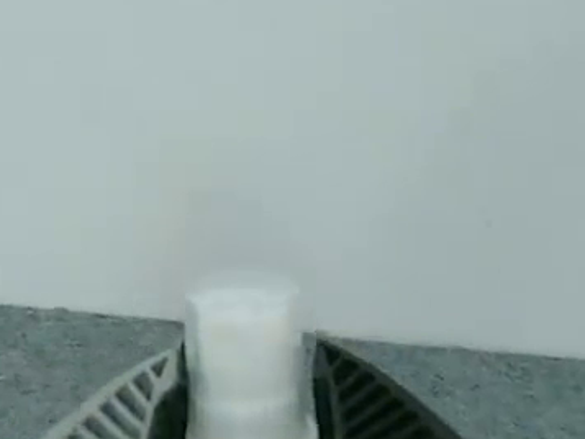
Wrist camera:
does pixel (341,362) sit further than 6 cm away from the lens Yep.
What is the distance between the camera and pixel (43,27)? 43.8 cm.
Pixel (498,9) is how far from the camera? 44.7 cm.
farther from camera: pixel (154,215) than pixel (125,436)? Yep.
